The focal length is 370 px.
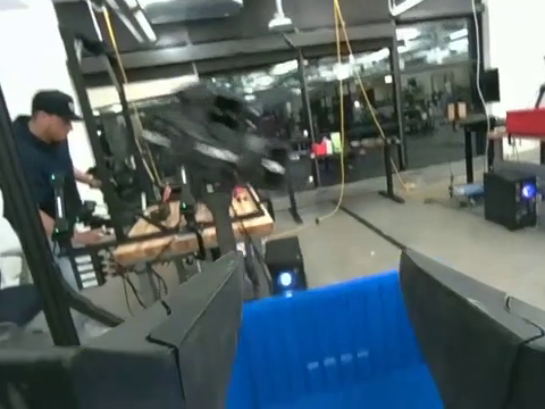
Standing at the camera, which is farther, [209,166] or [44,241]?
[44,241]

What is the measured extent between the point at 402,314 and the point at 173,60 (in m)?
4.689

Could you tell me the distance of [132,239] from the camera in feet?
6.431

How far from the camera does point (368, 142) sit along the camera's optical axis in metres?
4.922

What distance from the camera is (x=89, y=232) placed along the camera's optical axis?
1.942m

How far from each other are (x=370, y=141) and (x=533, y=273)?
2779 millimetres

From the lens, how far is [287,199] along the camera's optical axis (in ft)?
17.069

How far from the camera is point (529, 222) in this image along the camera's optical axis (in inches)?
128.18

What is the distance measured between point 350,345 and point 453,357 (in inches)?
25.52

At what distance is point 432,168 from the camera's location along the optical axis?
5.232 metres

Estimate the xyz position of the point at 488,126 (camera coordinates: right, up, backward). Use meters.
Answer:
(2.269, 0.815, -3.728)

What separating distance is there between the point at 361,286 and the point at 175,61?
15.257 ft

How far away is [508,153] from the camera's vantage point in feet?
11.832

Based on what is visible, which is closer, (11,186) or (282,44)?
(11,186)

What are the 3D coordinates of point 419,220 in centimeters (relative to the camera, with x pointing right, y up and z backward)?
(164.3, -18.4, -403.9)

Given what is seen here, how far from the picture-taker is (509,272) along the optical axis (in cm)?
266.3

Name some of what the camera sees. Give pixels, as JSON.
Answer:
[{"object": "person", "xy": [53, 170]}]

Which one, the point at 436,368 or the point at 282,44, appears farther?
the point at 282,44
